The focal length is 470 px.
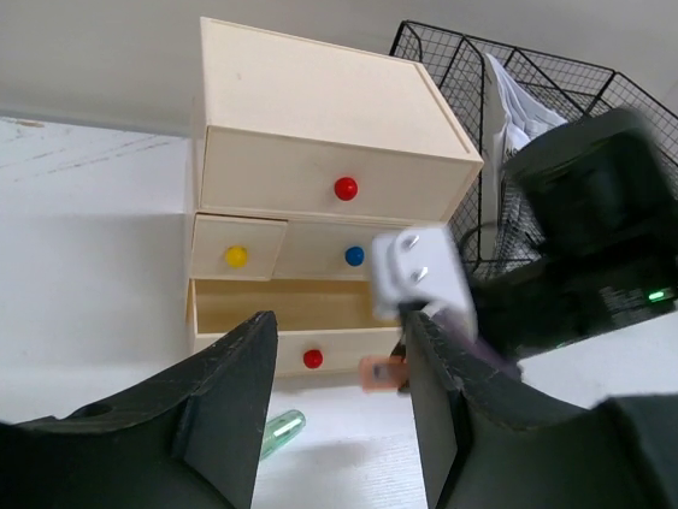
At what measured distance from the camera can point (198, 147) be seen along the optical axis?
383mm

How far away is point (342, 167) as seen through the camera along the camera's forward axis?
372 millimetres

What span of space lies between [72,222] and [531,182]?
0.491 metres

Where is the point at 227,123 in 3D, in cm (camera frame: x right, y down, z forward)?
(-7.6, -9.0, 32.8)

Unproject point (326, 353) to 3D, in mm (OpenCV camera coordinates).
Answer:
(-12, 97, 460)

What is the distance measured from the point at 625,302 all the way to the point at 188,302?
1.181 feet

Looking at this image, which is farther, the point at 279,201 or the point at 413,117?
the point at 413,117

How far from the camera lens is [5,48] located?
1.930 feet

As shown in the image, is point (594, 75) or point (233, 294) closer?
point (233, 294)

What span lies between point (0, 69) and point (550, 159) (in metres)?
0.669

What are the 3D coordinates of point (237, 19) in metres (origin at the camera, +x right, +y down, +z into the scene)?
(-0.130, -0.302, 0.617)

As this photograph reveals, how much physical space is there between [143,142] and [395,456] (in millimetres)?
516

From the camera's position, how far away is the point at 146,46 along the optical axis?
61.8 centimetres

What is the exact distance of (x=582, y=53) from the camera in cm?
76.7

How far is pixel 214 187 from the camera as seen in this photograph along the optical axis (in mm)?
359

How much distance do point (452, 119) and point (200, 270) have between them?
0.868 ft

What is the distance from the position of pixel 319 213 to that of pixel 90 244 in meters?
0.277

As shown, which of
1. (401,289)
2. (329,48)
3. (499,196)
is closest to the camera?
(401,289)

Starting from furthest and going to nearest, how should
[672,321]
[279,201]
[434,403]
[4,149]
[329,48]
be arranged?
[672,321] → [4,149] → [329,48] → [279,201] → [434,403]

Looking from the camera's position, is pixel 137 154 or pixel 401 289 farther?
pixel 137 154

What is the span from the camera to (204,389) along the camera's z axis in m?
0.086

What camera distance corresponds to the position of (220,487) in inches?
3.55

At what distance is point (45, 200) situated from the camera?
21.22 inches
